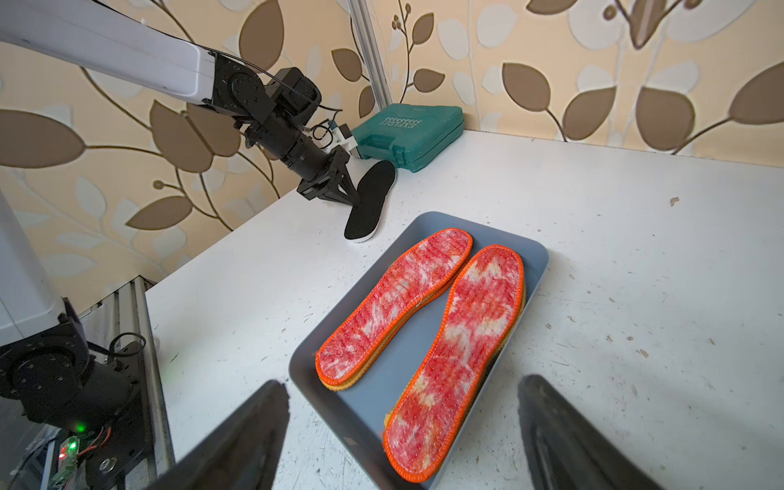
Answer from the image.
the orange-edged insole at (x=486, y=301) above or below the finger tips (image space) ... above
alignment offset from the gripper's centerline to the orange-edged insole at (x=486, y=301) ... right: 0.092 m and down: 0.099 m
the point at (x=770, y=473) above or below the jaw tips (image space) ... below
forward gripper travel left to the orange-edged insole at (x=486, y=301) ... 0.174 m
